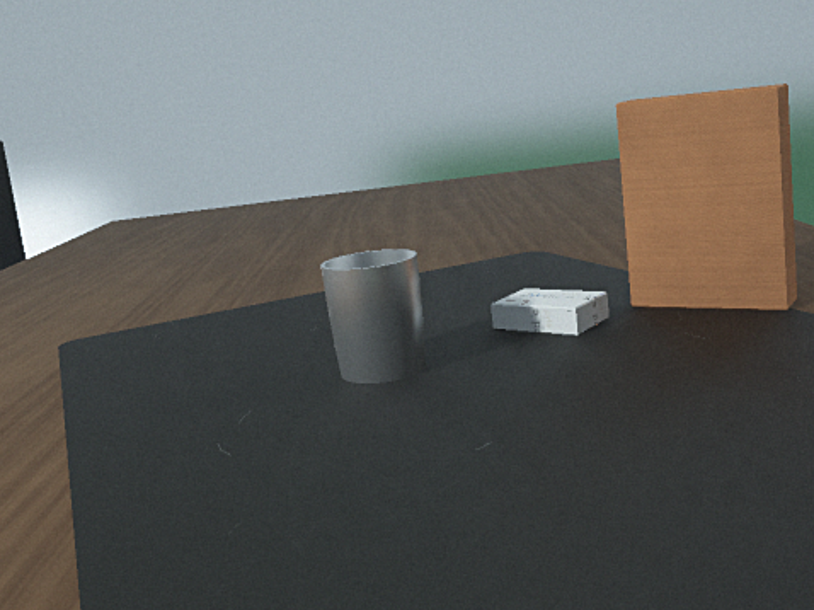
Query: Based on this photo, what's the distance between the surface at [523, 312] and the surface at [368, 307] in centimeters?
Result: 10.9 centimeters
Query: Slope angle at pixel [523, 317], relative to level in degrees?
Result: 90 degrees
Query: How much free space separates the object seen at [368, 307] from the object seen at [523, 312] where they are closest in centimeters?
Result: 6.0 centimeters
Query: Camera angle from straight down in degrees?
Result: 77 degrees
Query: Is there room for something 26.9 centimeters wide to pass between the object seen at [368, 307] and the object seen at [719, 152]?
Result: no
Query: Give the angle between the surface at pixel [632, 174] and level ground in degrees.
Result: 90 degrees
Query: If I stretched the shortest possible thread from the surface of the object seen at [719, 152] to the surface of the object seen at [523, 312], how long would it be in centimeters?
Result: 2.6 centimeters
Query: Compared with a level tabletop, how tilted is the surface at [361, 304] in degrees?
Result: 88 degrees
